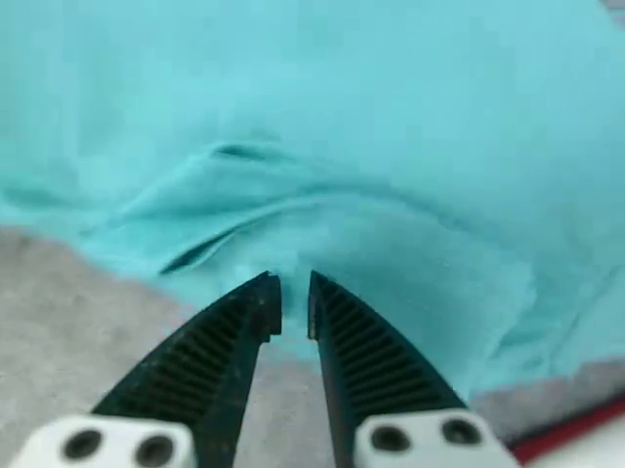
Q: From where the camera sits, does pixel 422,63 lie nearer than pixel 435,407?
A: No
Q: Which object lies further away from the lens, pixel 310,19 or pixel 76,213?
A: It's pixel 76,213.
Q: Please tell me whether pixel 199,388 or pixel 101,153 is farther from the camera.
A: Pixel 101,153.
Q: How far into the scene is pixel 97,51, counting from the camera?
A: Somewhere near 12.1 cm.
